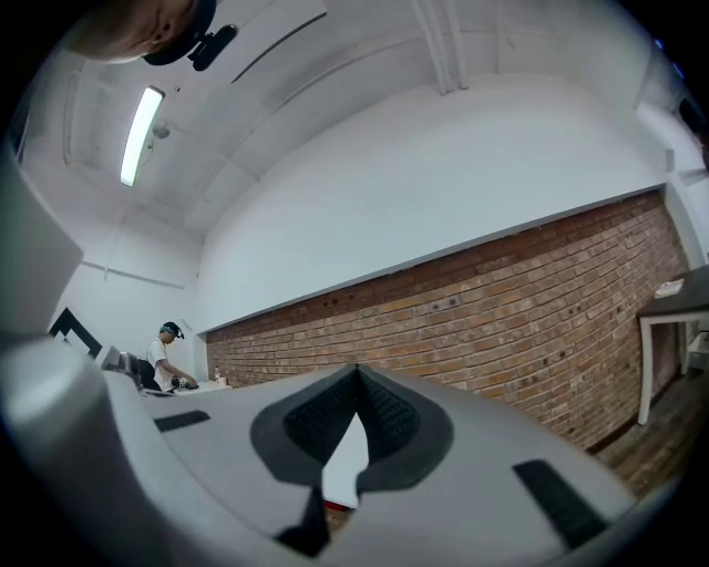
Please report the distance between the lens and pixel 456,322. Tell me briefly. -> Approximately 0.733 meters.
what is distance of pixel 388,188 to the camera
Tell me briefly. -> Approximately 0.896 meters.
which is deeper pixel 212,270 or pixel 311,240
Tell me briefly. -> Pixel 212,270, by depth.
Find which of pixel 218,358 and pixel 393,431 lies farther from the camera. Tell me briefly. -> Pixel 218,358 is farther.
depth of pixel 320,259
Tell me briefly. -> About 1.003 meters.
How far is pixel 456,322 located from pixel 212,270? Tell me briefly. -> The distance is about 2.760 meters.
